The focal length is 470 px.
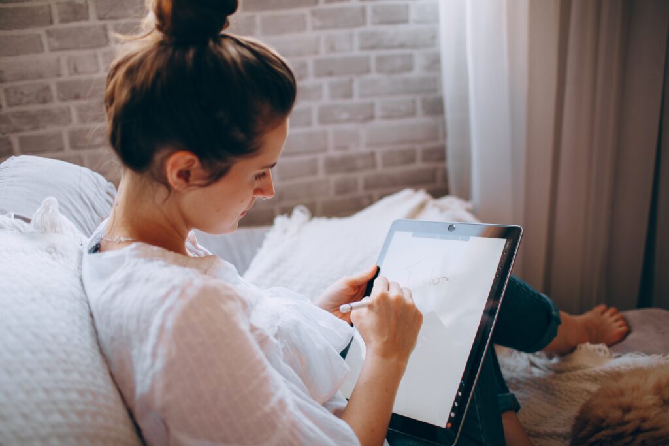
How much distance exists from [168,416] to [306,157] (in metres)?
1.28

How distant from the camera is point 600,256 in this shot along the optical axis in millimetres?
1425

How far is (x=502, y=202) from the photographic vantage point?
1.45 metres

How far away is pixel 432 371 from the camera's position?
721mm

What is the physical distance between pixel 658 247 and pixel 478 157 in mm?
577

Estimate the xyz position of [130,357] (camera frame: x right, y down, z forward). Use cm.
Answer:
(-22, 15, 52)

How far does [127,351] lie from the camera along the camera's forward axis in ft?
1.70

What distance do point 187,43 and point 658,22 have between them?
3.91 ft

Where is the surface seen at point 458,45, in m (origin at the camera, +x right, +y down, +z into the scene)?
(0.41, -0.58, 1.54)

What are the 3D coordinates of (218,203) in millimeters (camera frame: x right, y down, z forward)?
(-152, -26, 618)

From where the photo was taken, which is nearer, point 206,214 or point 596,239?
point 206,214

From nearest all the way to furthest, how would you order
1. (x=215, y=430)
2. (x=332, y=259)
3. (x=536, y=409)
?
(x=215, y=430)
(x=536, y=409)
(x=332, y=259)

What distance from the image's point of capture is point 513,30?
4.28 feet

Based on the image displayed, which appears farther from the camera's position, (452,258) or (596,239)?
(596,239)

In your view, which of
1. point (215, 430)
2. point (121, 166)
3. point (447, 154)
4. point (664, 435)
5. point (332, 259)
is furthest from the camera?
point (447, 154)

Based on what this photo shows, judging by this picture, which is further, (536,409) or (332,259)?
(332,259)

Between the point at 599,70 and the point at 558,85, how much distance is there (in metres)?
0.11

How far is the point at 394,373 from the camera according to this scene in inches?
25.0

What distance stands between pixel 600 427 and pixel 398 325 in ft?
1.41

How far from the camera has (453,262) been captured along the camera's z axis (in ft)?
2.64

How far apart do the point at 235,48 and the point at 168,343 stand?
0.34m

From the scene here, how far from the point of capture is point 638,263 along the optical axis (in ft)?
4.63

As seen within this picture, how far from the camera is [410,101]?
1.69 meters
